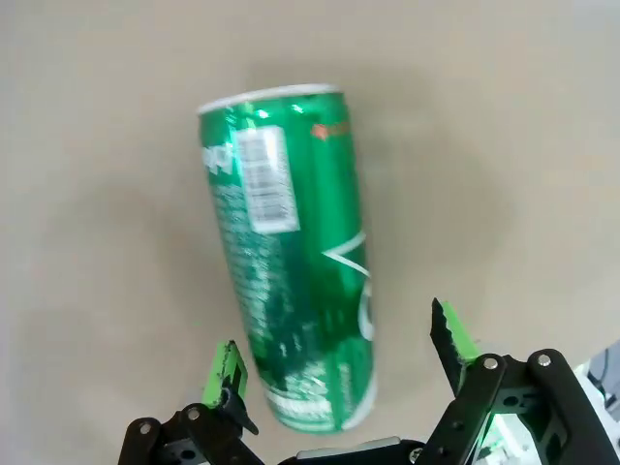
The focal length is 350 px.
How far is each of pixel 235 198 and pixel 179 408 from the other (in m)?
0.149

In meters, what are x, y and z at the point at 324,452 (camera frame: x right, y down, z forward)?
(0.003, 0.055, 0.079)

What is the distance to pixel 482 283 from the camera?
0.573 ft

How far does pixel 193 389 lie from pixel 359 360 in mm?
107

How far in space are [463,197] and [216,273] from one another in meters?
0.122

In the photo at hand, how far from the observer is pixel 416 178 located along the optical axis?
0.500 ft

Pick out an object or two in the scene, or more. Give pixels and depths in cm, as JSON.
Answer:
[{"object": "green can", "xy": [292, 252], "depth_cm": 10.9}]

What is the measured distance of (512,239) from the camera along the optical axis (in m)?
0.168

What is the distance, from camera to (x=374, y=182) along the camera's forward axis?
0.151 metres

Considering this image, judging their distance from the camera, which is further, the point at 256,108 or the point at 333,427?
the point at 333,427

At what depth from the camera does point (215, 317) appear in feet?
0.542

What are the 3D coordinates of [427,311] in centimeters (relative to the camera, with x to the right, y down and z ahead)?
(6.1, 3.8, 17.6)

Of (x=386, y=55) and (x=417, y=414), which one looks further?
(x=417, y=414)

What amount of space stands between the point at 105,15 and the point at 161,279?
0.127 meters

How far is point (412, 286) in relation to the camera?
0.170 meters

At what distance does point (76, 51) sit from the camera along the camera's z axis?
11.6cm

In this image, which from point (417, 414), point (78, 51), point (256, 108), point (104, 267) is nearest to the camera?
point (256, 108)

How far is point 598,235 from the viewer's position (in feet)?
0.576
